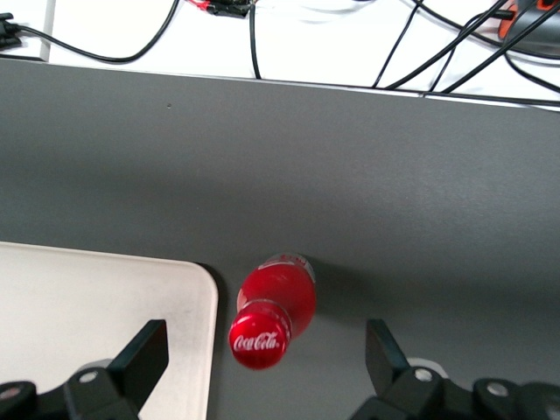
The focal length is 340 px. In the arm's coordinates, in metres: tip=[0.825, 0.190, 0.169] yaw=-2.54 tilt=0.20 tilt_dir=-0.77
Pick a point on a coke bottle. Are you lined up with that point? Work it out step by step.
Coke bottle: at (272, 311)
Spot straight below the gripper: (265, 320)
Error right in the picture ≈ 0.003 m
Error up in the picture ≈ 0.003 m
Picture right, in the arm's axes = (cos(yaw), sin(yaw)) = (cos(-2.54), sin(-2.54)) = (-0.824, -0.566)
Picture up, in the arm's axes = (-sin(yaw), cos(yaw)) = (0.566, -0.824)
Move = error right * picture right + error up * picture up = 0.003 * (-0.824, -0.566) + 0.003 * (0.566, -0.824) = (-0.001, -0.004) m
Goal = tip + move = (0.825, 0.190) + (-0.001, -0.004) = (0.824, 0.186) m
Length of the move = sqrt((-0.001)^2 + (-0.004)^2) = 0.004 m
Lined up (within 0.02 m)? 0.004 < 0.02, so yes
